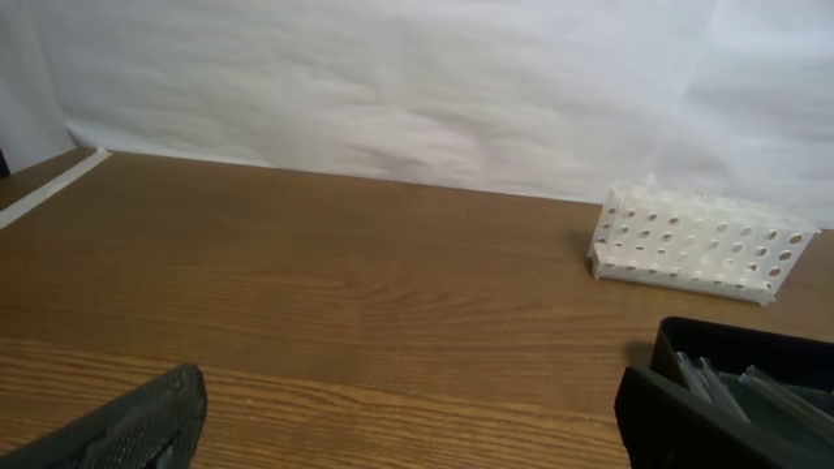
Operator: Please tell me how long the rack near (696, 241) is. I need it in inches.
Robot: The maximum extent of the rack near (696, 241) is roughly 7.8 inches.
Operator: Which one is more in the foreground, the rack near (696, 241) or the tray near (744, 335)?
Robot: Of the rack near (696, 241) and the tray near (744, 335), the lower depth value goes to the tray.
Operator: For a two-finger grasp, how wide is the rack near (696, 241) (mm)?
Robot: From the image, the width of the rack near (696, 241) is estimated at 103 millimeters.
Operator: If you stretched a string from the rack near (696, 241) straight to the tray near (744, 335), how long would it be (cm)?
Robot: The segment joining the rack near (696, 241) and the tray near (744, 335) has a length of 13.5 centimeters.
